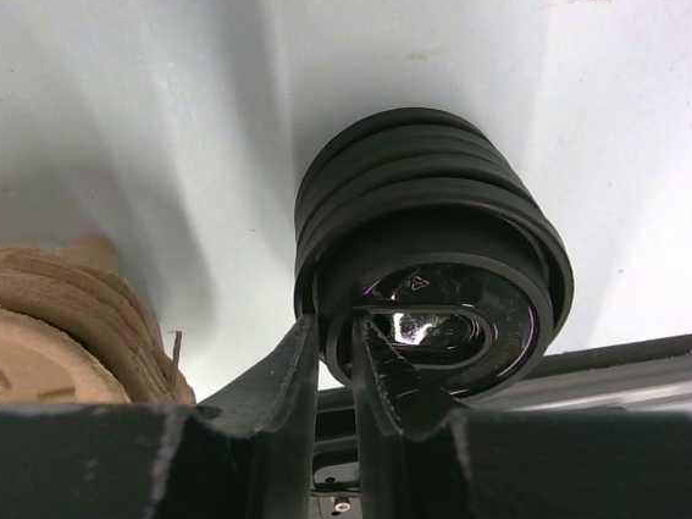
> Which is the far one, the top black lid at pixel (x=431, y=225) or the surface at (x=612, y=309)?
surface at (x=612, y=309)
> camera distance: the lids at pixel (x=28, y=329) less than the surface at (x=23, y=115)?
yes
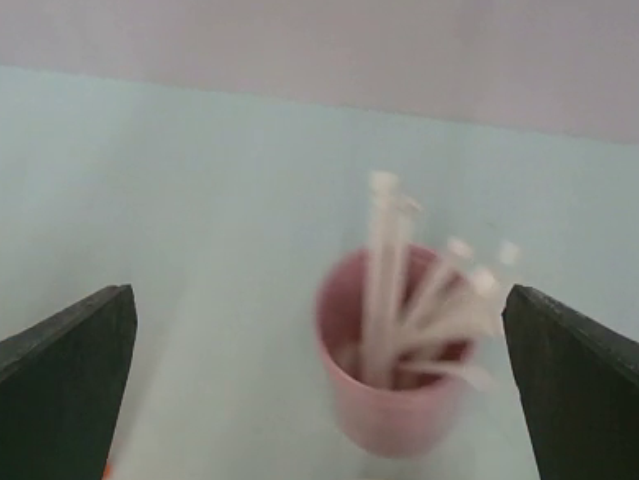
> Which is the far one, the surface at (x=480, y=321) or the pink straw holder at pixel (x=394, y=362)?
pink straw holder at pixel (x=394, y=362)
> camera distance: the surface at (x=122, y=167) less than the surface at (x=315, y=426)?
no
